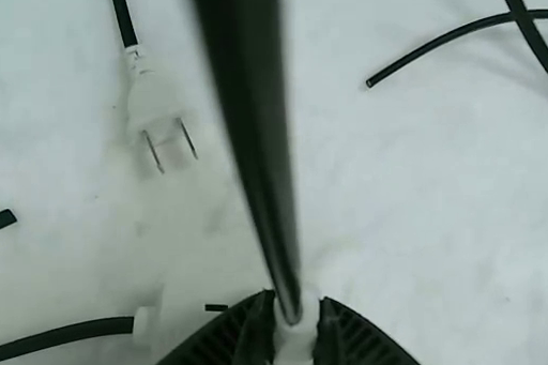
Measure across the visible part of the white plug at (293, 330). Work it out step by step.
Actual size ≈ 1.1 cm
Opposite edges: (276, 329), (317, 332)
Size in pixels = √((317 - 276)² + (332 - 329)²) = 41 px
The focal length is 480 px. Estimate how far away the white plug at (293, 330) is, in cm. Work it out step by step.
Distance from the camera = focal length · actual size / size in pixels = 480 · 1.1 / 41 = 12.9 cm
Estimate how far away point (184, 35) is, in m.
0.187
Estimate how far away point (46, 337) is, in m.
0.151
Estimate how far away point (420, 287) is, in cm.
16.6
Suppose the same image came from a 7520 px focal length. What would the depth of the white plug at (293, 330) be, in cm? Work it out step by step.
Distance from the camera = focal length · actual size / size in pixels = 7520 · 1.1 / 41 = 201.8 cm
